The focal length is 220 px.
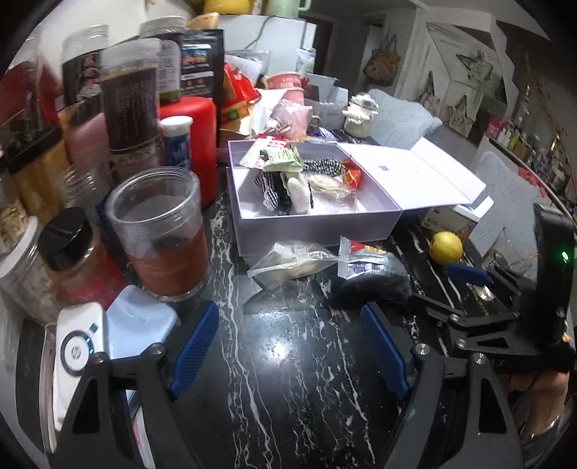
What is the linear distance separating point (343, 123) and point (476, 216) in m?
0.588

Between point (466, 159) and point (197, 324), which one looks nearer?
point (197, 324)

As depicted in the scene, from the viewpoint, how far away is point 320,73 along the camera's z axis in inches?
116.29

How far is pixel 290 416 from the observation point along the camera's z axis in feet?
0.484

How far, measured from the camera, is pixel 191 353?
7.8 cm

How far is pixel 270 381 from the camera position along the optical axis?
0.554 ft

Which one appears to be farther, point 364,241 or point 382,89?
point 382,89

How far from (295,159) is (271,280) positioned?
16.7 centimetres

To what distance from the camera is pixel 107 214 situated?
0.129 metres

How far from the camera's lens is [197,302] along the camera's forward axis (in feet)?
0.689

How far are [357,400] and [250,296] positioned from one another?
0.153 m

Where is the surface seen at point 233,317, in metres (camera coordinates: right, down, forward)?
(-0.054, 0.073, 0.207)

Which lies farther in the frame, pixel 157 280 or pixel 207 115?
pixel 207 115

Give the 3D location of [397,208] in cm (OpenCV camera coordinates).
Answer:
(15.9, -5.1, 28.9)

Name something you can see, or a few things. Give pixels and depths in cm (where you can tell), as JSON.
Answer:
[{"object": "clear zip bag", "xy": [294, 262]}, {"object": "silver-and-dark foil packet", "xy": [371, 271], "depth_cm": 21.4}, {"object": "pale blue case", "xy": [141, 321], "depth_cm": 15.5}, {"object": "open lavender box", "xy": [317, 226], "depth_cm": 25.7}]

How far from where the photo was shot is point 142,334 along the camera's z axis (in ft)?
0.486

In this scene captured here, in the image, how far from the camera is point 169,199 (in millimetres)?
175

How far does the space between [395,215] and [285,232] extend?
0.164 m
